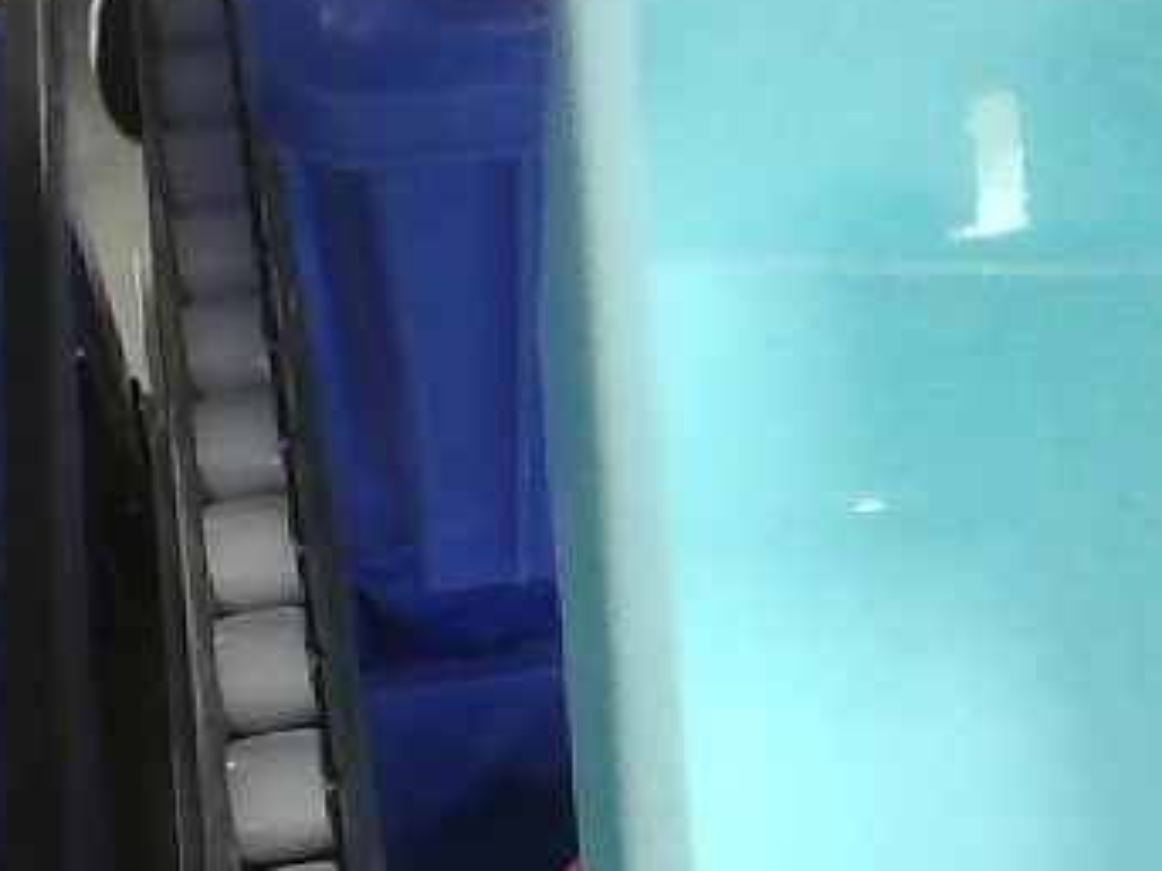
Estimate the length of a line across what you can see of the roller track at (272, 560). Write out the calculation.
Actual span ≈ 3.9 cm
Edges: (174, 574), (332, 553)
Span in pixels = √((332 - 174)² + (574 - 553)²) = 159 px
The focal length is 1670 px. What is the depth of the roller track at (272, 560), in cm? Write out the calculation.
Depth = focal length · actual span / span in pixels = 1670 · 3.9 / 159 = 41.0 cm
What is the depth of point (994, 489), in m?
0.230
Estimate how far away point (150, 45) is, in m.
0.536
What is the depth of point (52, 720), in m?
0.429
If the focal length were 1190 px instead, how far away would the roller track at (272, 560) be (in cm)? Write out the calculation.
Depth = focal length · actual span / span in pixels = 1190 · 3.9 / 159 = 29.2 cm
